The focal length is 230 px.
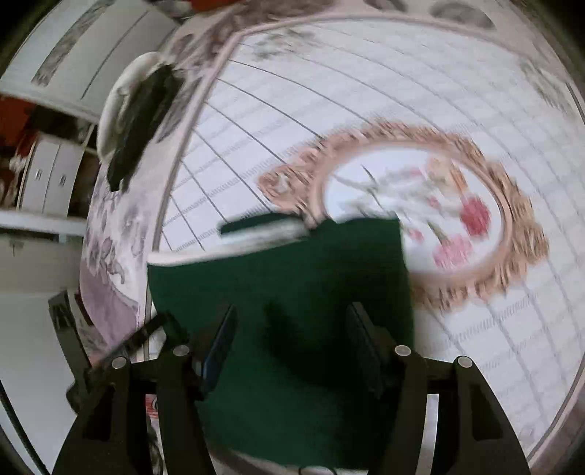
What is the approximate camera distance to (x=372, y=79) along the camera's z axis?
0.24 meters

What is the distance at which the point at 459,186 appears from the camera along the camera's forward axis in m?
0.20

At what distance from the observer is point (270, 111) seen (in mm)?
298

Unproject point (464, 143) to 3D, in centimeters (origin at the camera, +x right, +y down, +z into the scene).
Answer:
(21.0, -12.7, 19.3)

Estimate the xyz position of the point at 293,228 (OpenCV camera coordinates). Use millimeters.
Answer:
(0, -22, 265)

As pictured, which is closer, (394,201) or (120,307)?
(394,201)

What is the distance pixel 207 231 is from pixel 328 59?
345mm

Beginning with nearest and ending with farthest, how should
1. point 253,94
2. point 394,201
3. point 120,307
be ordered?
point 394,201, point 253,94, point 120,307

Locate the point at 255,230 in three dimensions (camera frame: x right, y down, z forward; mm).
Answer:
(-48, -21, 285)

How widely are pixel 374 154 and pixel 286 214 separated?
13.1cm

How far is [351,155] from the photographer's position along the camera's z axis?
25.0cm

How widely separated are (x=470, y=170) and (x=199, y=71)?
0.59m

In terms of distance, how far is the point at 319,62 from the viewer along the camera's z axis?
0.27 metres

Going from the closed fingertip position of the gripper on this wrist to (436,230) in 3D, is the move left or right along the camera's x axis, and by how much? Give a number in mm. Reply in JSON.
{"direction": "right", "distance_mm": 157}

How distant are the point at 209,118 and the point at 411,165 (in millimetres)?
351

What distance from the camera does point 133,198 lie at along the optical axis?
1.423 feet

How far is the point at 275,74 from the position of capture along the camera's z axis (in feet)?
0.99

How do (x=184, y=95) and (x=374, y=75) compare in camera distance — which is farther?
(x=184, y=95)

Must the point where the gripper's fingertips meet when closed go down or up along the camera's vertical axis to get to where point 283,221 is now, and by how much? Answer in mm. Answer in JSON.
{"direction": "up", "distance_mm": 67}

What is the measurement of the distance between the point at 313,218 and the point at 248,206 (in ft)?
0.31

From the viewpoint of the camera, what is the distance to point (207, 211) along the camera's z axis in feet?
1.08

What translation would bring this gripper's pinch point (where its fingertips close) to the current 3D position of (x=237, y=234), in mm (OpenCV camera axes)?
(-76, -53, 167)

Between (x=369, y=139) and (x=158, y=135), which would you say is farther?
(x=158, y=135)

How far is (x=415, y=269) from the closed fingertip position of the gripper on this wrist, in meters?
0.16

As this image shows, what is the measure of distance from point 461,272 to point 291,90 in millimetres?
344

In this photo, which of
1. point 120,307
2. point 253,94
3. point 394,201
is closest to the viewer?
point 394,201

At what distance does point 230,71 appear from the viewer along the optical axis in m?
0.35
